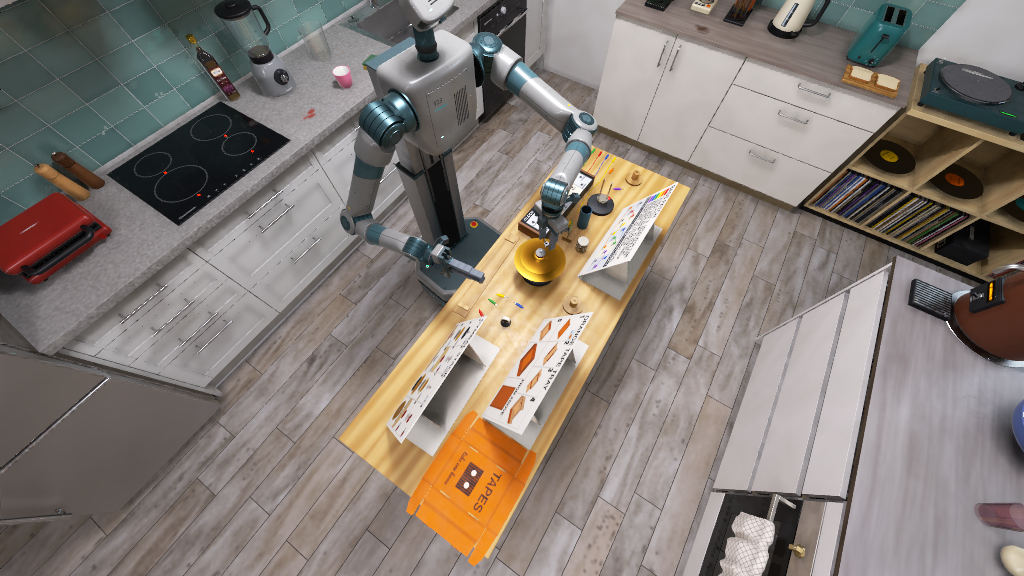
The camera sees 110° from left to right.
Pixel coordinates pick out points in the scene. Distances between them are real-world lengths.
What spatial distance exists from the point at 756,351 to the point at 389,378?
6.922 feet

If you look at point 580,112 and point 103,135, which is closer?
point 580,112

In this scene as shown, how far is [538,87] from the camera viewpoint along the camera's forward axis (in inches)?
48.91

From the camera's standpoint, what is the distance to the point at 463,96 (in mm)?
1244

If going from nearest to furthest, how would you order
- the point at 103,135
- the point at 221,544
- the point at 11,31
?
the point at 11,31, the point at 103,135, the point at 221,544

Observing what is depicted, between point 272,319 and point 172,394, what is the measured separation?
0.551 meters

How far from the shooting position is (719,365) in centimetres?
215.4

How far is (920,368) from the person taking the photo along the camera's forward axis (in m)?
1.194

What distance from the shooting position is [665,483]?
1.871m

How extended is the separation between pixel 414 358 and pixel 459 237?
1.039 m

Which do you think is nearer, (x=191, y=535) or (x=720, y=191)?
(x=191, y=535)

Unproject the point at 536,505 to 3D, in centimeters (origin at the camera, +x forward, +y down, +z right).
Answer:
(182.4, 108.9, 12.3)

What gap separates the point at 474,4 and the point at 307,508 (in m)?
3.000

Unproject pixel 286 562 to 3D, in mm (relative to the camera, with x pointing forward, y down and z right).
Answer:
(1714, 1292, -1061)

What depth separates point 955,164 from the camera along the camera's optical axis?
2253 millimetres

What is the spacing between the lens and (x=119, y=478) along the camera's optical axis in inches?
66.22

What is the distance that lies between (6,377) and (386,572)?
5.120 feet

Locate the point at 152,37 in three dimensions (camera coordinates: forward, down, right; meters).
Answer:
(1.543, -1.061, -1.522)

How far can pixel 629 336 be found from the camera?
7.328 ft

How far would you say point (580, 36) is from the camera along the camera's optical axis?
3.034 metres

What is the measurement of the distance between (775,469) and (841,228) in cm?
212.3

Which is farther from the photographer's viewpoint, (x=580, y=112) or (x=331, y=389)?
(x=331, y=389)

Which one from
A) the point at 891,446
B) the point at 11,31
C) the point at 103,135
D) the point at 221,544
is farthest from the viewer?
the point at 221,544
